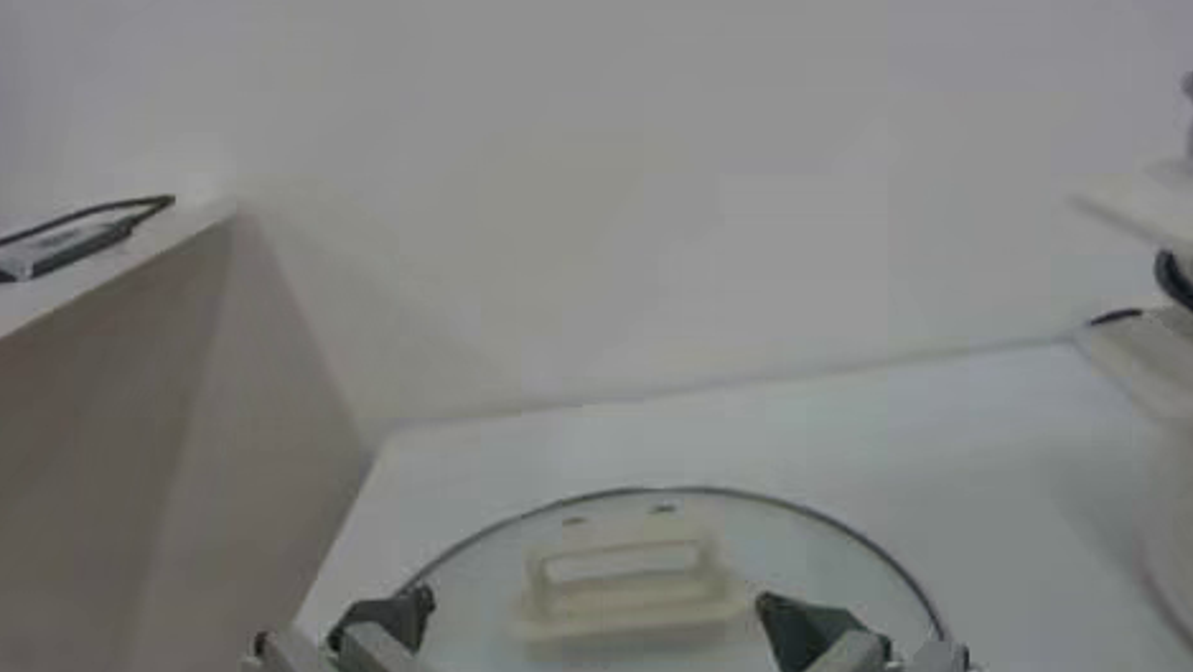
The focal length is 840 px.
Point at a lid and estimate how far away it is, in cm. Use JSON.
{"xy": [599, 591], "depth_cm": 37.5}
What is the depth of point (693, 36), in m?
0.554
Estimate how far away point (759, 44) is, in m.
0.552
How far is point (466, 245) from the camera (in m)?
0.619
